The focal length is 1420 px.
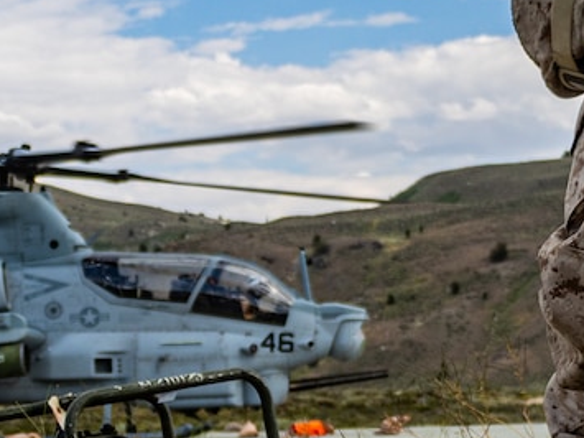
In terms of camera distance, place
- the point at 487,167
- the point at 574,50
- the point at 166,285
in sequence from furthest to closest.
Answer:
the point at 487,167, the point at 166,285, the point at 574,50

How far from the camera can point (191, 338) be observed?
1518 centimetres

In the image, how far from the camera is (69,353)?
598 inches

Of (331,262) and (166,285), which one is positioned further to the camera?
(331,262)

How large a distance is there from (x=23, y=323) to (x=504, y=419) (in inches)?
210

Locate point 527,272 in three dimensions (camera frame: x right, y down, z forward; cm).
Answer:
(662, 151, 4048)

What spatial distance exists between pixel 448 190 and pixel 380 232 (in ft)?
82.2

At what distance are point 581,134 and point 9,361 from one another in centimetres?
1190

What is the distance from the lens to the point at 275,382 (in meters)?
15.2

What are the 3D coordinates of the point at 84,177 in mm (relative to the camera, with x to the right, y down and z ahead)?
(-2191, -443, 14967)

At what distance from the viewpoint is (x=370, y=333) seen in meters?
39.0

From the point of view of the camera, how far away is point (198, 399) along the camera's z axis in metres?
14.4

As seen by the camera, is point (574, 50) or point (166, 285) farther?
point (166, 285)

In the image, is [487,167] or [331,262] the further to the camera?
[487,167]

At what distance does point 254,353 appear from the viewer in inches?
595

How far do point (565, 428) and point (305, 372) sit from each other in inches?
1441

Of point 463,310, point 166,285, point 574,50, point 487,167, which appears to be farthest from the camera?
point 487,167

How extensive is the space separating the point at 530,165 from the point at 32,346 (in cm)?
6361

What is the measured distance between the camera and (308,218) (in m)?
51.2

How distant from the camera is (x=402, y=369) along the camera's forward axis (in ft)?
120

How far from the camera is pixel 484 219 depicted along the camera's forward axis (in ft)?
159

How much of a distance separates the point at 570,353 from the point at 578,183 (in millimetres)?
465

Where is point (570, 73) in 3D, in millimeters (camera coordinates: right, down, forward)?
(829, -435, 4295)
